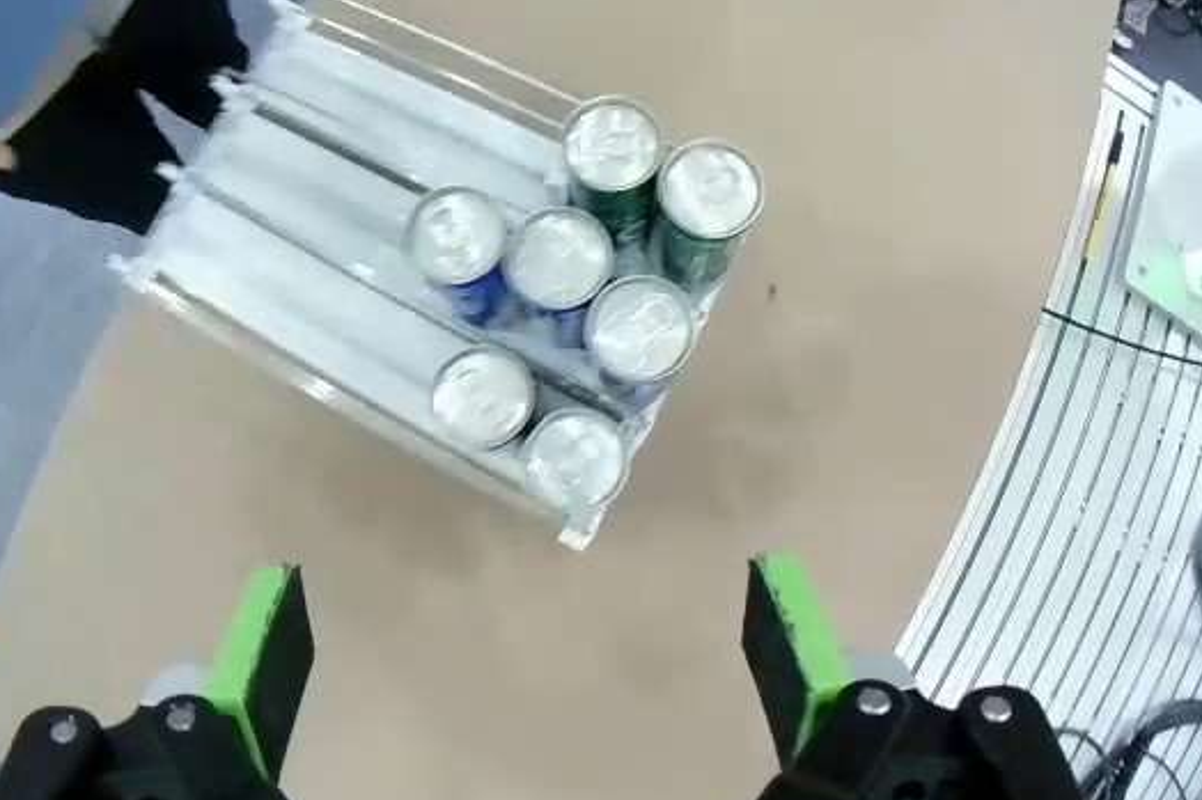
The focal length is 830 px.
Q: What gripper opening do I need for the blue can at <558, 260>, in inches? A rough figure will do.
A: About 2 inches.
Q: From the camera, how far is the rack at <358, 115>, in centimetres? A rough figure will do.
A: About 57 centimetres.
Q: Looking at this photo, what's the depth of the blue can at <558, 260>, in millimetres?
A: About 397 millimetres.
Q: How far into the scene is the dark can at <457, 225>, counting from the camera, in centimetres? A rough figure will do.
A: About 41 centimetres.
